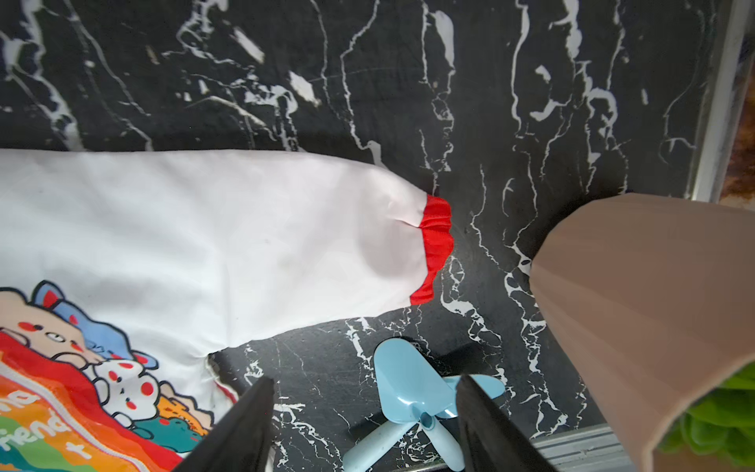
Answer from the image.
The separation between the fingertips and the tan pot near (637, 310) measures 141 mm.
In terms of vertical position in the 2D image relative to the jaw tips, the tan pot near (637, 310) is further up.
